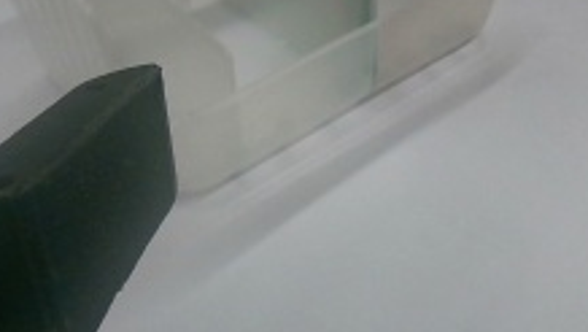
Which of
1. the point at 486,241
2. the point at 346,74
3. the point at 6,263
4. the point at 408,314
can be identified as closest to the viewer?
the point at 6,263

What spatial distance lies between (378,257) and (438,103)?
0.101 metres

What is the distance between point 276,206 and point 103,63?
8.5 cm

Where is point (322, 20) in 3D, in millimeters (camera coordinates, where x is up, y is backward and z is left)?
(72, -284, -14)

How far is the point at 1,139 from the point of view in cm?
27.4

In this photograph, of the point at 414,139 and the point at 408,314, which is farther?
the point at 414,139

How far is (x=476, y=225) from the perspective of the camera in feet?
0.774

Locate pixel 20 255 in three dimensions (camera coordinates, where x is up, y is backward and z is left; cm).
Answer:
(-0.9, -6.9, 2.9)

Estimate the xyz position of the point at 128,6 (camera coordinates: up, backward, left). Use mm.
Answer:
(70, -265, 72)

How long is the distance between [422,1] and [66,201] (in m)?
0.218

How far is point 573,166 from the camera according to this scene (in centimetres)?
25.8

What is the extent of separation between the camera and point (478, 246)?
22.8cm

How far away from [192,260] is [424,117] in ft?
0.424

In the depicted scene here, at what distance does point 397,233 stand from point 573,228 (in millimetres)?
75

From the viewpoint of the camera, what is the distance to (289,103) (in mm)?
241

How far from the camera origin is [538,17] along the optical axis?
1.149 ft

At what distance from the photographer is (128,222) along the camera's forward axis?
3.51 inches

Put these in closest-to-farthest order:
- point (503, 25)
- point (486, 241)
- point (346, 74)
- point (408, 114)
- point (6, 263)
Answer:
point (6, 263)
point (486, 241)
point (346, 74)
point (408, 114)
point (503, 25)

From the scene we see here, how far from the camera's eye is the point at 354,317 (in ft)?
0.684

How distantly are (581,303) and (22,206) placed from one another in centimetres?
20.1

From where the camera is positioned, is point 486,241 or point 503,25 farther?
point 503,25

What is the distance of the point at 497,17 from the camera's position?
350 millimetres

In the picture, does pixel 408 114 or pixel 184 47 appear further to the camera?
pixel 408 114
